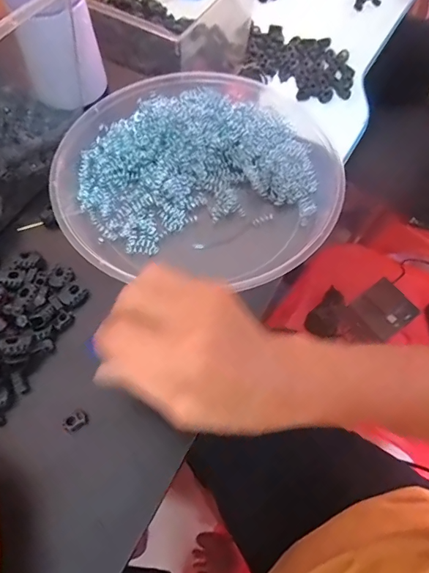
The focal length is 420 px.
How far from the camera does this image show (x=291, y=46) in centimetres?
62.5

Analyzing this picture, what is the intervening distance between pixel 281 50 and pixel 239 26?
101 millimetres

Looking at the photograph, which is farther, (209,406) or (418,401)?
(418,401)

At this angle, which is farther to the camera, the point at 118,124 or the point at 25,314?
the point at 118,124

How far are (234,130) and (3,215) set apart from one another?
0.212 m

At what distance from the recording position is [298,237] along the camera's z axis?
1.181ft

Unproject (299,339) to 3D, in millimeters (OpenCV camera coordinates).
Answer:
(53, 33, 262)

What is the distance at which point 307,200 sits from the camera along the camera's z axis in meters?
0.370

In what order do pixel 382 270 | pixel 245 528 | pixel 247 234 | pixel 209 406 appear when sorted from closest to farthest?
pixel 209 406 → pixel 247 234 → pixel 245 528 → pixel 382 270

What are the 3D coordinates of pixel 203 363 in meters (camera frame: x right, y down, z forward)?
(-0.006, 0.038, 0.209)

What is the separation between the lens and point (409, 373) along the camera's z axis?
28.7 centimetres

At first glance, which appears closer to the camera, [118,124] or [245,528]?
[118,124]

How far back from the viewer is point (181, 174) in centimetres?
37.6

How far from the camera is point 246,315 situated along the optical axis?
248mm

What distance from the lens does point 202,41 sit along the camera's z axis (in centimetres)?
59.4

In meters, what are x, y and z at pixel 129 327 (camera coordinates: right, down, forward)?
(-0.046, 0.022, 0.227)

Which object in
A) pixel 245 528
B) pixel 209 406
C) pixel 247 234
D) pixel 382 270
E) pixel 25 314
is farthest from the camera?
pixel 382 270

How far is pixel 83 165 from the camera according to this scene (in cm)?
37.4

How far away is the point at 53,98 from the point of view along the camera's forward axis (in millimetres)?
408

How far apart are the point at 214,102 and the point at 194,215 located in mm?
115

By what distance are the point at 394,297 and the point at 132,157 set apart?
0.414 meters

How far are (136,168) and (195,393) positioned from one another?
0.238 metres

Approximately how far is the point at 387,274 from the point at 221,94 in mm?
402
